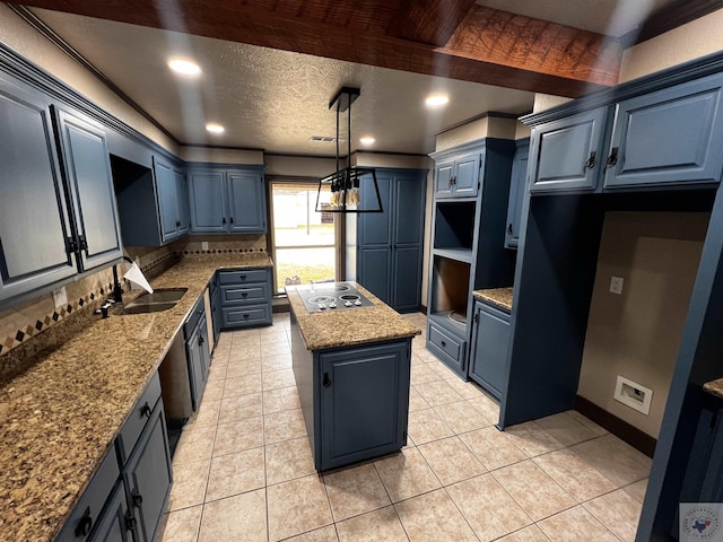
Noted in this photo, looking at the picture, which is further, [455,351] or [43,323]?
[455,351]

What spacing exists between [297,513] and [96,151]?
7.60 feet

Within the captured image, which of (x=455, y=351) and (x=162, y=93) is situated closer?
(x=162, y=93)

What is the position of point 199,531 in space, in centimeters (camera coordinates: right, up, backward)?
(-83, -134, -160)

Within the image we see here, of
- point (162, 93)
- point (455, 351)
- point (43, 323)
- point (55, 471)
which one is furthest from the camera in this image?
point (455, 351)

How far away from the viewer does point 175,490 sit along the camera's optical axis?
6.01 feet

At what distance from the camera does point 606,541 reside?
1.56 meters

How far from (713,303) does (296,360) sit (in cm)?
245

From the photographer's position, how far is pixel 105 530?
100 centimetres

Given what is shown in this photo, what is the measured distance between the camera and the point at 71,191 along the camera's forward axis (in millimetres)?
1497

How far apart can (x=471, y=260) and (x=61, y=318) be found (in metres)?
2.97

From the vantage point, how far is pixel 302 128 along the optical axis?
310 cm

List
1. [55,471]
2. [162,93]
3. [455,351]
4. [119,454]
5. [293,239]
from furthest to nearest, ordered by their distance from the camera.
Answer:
[293,239]
[455,351]
[162,93]
[119,454]
[55,471]

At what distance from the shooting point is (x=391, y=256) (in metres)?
4.55

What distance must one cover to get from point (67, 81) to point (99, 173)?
1.50 ft

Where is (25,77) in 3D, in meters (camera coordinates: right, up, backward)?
(-1.33, 0.77, -1.23)

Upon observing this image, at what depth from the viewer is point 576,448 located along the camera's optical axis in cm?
218

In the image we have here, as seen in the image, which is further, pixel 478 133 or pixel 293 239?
pixel 293 239

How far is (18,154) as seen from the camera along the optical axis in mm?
1180

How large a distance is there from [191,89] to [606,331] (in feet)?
11.4

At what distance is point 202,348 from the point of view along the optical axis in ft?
9.10

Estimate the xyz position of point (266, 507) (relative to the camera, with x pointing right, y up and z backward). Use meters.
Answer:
(-0.53, -1.32, -1.73)

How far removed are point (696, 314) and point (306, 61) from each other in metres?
2.21
